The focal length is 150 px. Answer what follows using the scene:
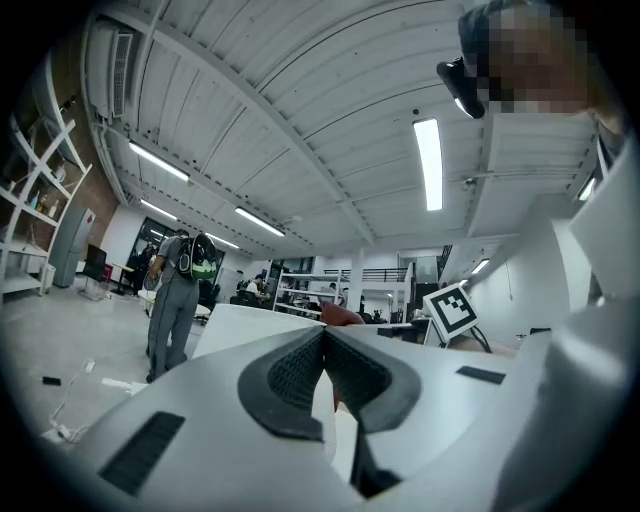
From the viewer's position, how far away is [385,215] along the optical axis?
2.662m

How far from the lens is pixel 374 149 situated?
1522 millimetres

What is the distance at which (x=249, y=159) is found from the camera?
6.397ft

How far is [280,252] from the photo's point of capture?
485.9cm

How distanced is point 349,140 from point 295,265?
14.833ft

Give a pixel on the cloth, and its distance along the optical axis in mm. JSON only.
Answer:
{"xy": [339, 316], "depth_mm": 230}

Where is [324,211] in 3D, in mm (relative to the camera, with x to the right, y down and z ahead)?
(76, -859, 2946)

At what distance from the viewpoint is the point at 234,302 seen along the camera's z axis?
235.3 centimetres

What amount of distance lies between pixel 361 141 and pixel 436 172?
88.5 cm

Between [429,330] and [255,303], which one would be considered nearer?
[429,330]

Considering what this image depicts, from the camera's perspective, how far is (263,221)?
9.738ft

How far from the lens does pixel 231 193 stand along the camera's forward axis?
9.024ft

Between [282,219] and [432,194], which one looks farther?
[282,219]

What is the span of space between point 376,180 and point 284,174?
4.597 ft

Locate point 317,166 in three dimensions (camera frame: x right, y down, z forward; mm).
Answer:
(-41, -1133, 1782)

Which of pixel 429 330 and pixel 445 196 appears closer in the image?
pixel 429 330

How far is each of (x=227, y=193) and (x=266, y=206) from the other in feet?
2.830

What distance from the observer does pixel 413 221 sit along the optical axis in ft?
8.542
